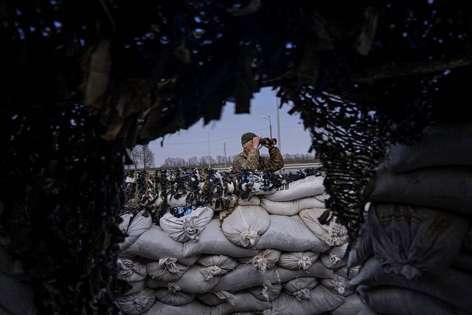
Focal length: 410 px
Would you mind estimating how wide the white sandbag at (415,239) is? Approximately 0.47 metres.
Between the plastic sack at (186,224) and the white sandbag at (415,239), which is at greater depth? The plastic sack.
